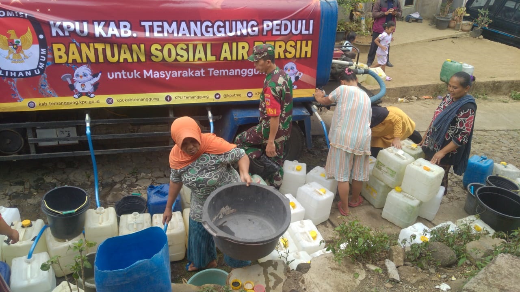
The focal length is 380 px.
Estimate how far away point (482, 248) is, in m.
3.54
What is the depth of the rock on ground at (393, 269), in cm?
291.6
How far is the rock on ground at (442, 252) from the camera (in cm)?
321.5
